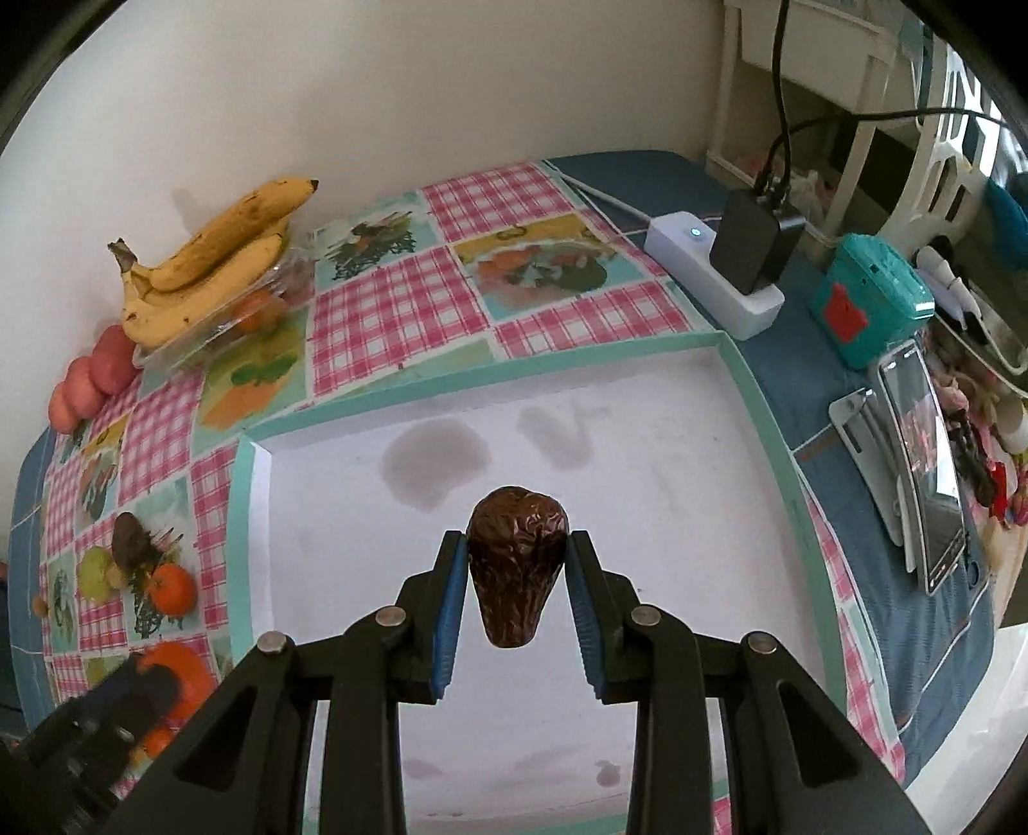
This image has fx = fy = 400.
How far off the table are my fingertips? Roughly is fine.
The tips are 2 in up.
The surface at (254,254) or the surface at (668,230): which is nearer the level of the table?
The surface at (668,230) is lower.
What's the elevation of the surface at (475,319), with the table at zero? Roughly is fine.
It's 0 in up.
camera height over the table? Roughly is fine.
The camera is at 7 in.
